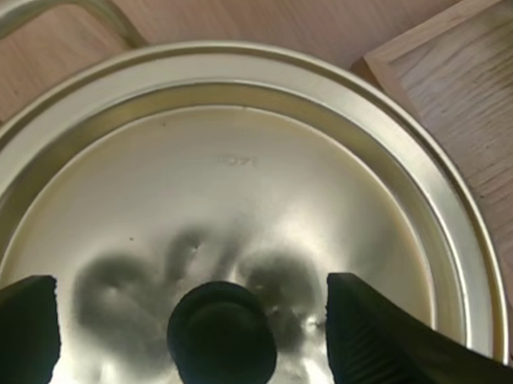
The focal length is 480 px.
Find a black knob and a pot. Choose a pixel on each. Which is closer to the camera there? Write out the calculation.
Black knob: at (222, 343), depth ~ 11.0 cm
Pot: at (183, 165), depth ~ 14.4 cm
Compare the depths: 11.0 < 14.4
Closer to the camera: black knob
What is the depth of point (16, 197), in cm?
13.7
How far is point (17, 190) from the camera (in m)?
0.137
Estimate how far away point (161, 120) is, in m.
0.145
